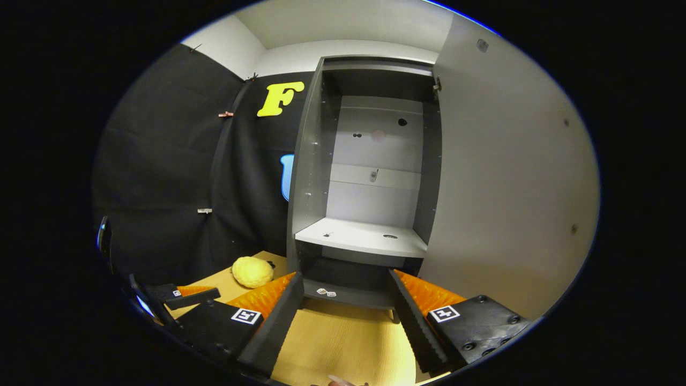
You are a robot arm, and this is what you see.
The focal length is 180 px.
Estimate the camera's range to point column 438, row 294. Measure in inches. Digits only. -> 3.5
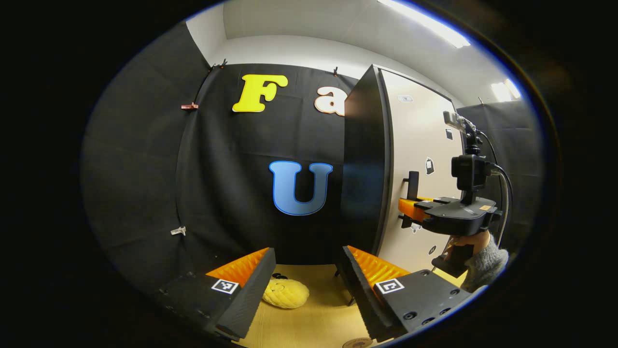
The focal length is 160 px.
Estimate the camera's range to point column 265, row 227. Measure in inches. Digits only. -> 28.9
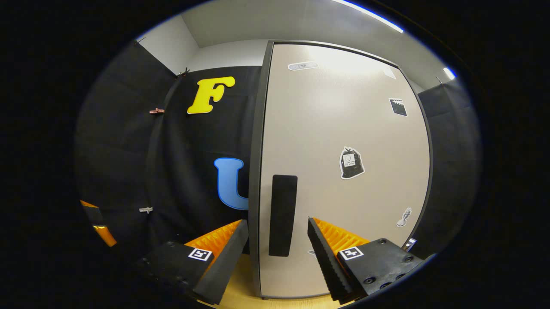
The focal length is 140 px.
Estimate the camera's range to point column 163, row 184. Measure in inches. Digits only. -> 22.9
